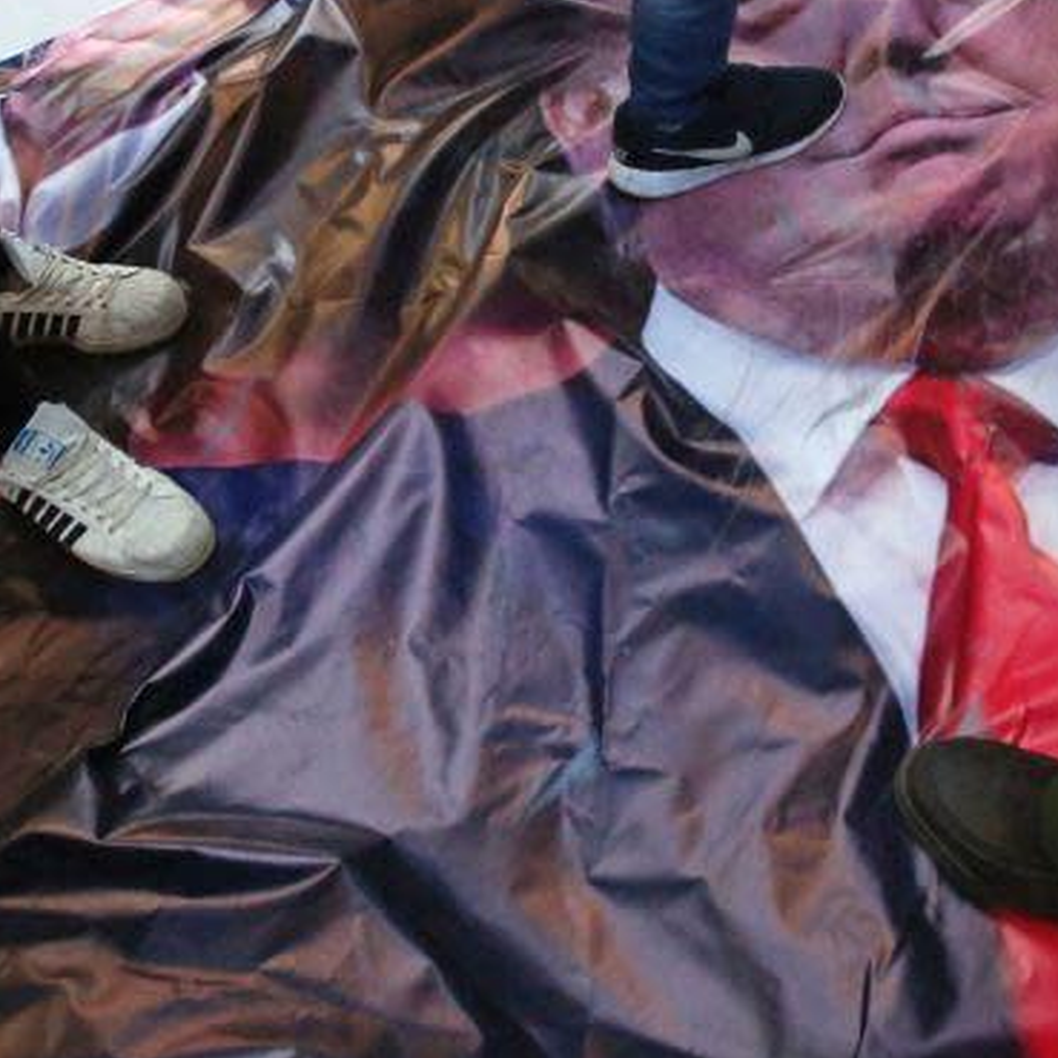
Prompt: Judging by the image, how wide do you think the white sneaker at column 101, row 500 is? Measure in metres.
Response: 0.09 m

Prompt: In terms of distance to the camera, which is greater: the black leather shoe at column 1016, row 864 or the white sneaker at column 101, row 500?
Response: The white sneaker

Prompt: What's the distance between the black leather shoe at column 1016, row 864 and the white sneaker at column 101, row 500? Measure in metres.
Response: 0.74 m

